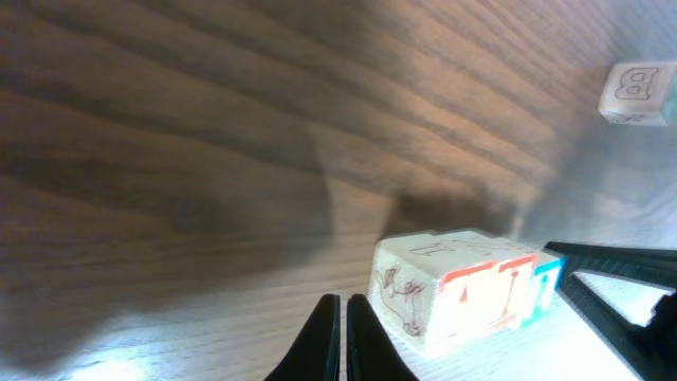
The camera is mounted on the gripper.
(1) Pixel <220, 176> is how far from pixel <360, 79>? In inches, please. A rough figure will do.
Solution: 2
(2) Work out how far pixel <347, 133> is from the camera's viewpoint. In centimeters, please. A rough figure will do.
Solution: 11
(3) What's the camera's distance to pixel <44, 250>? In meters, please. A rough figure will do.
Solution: 0.07
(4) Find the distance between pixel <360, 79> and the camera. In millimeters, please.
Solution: 106
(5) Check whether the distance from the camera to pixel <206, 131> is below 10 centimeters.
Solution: Yep.
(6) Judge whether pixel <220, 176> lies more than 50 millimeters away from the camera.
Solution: Yep.
